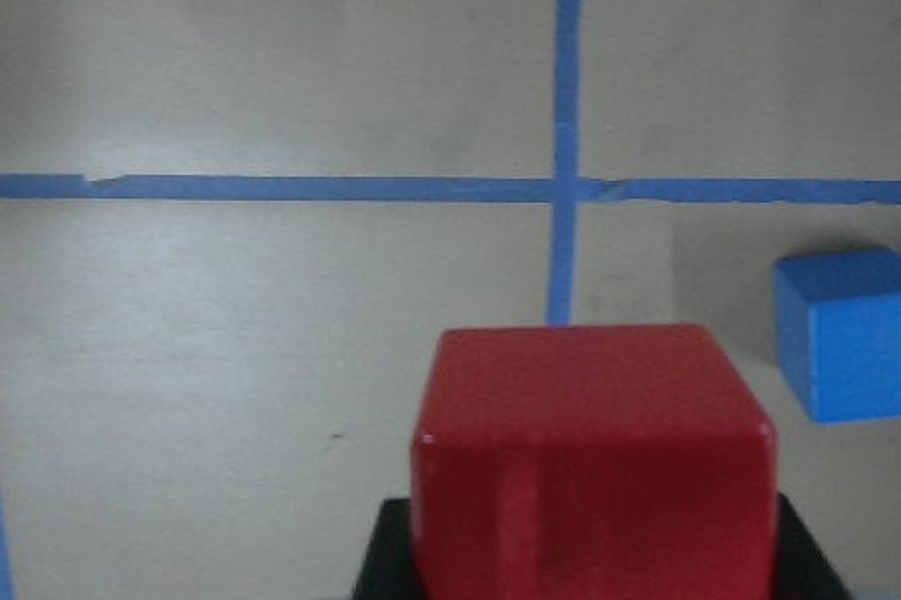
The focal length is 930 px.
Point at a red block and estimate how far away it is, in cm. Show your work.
Location: (595, 461)
Edges: (414, 507), (774, 507)
Size in pixels = 774 - 414 = 360 px
True size ≈ 5.1 cm
Distance = focal length × true size / size in pixels = 930 × 5.1 / 360 = 13.2 cm
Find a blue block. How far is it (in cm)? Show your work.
Location: (860, 312)
Edges: (857, 252), (872, 419)
Size in pixels = √((872 - 857)² + (419 - 252)²) = 168 px
True size ≈ 6.4 cm
Distance = focal length × true size / size in pixels = 930 × 6.4 / 168 = 35.4 cm
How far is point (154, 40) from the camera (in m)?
0.346
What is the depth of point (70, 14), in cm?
34.3
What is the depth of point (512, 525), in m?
0.130
